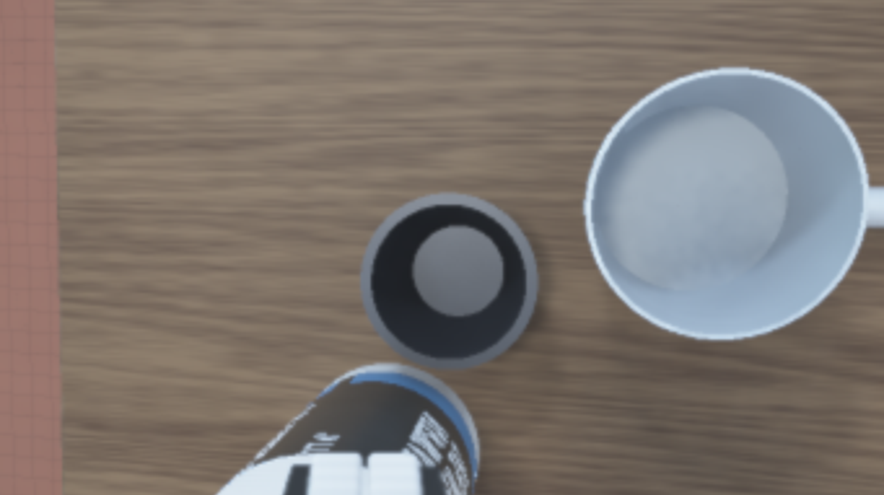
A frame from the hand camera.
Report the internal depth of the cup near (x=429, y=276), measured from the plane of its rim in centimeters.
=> Approx. 3.6 cm
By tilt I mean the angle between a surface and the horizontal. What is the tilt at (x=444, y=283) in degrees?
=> Approx. 0°
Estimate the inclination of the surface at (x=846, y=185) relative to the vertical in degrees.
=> Approx. 1°
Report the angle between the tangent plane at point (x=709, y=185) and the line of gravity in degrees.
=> Approx. 90°
